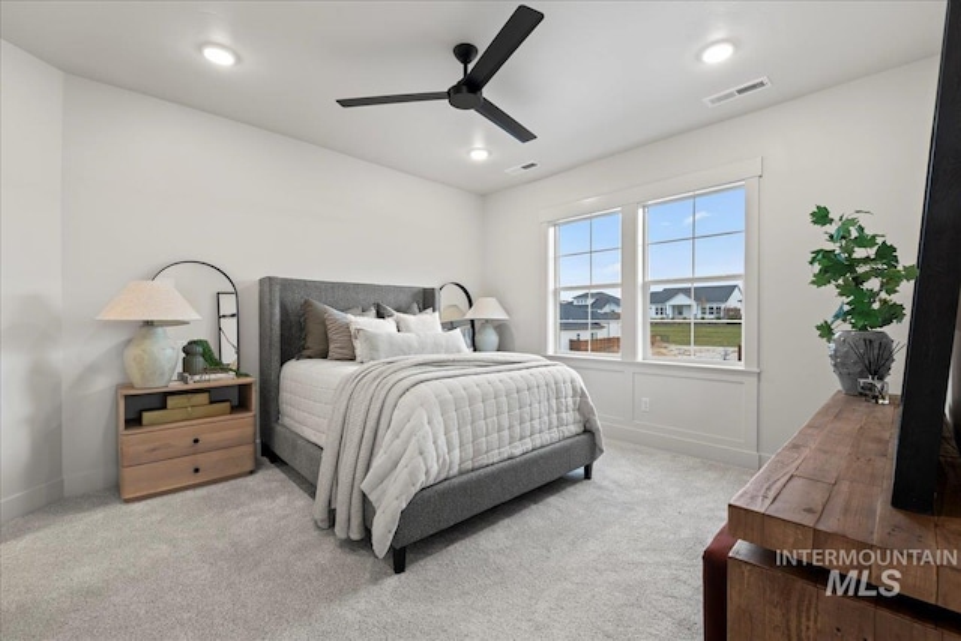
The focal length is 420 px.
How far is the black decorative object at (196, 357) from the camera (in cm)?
293.8
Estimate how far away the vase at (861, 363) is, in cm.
176.2
